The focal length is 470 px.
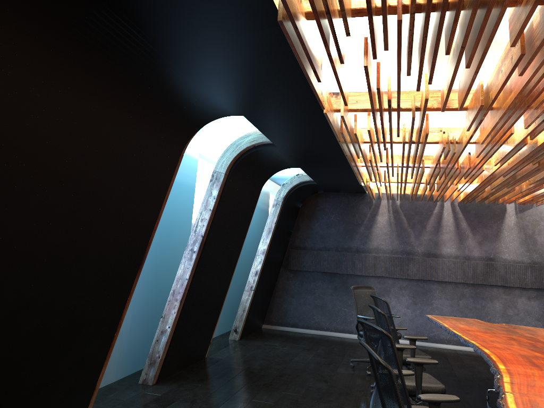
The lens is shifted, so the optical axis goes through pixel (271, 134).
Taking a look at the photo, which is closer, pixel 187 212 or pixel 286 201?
pixel 187 212

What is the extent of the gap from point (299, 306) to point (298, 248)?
1239 millimetres

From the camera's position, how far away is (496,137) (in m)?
4.70

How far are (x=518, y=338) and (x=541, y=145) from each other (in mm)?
2832

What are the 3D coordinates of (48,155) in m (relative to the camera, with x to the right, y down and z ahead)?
(-1.52, 0.14, 3.16)

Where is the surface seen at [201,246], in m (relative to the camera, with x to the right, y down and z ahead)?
(-0.92, 1.46, 6.04)

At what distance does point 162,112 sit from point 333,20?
7.19ft

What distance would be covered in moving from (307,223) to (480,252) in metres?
3.67

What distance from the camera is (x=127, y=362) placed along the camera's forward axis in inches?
239

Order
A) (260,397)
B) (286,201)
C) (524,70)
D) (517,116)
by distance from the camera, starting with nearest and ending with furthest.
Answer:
1. (524,70)
2. (517,116)
3. (260,397)
4. (286,201)

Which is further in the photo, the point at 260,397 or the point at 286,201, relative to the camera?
the point at 286,201

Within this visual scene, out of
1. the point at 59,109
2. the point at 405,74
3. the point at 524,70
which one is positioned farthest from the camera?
the point at 405,74

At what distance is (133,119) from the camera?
3927 millimetres

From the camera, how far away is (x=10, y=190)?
116 inches

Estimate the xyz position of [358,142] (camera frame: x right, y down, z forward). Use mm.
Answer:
(947, 87, 5080)

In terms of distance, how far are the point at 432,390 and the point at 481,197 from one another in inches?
220

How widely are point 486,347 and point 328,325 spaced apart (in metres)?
5.33

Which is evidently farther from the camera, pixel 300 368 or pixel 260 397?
pixel 300 368

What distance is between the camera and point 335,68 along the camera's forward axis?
309cm

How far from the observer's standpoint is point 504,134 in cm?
442

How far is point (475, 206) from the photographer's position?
9876mm

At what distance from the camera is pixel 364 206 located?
10446 mm

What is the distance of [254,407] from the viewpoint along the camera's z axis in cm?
517
